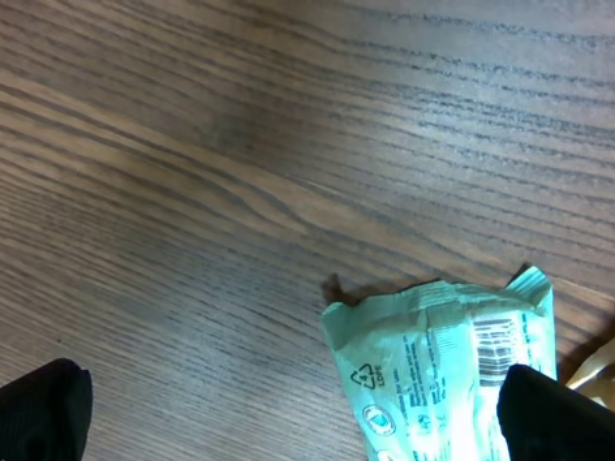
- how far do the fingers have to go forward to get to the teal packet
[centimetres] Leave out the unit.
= 4.4
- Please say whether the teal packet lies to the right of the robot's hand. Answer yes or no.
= Yes.
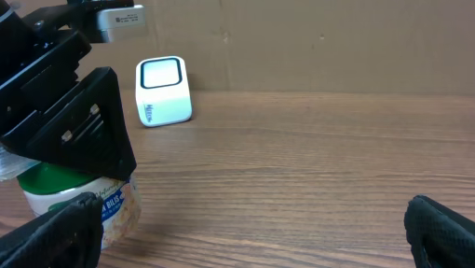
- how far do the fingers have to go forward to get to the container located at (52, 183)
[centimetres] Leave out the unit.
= 7.6
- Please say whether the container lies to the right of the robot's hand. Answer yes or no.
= No.
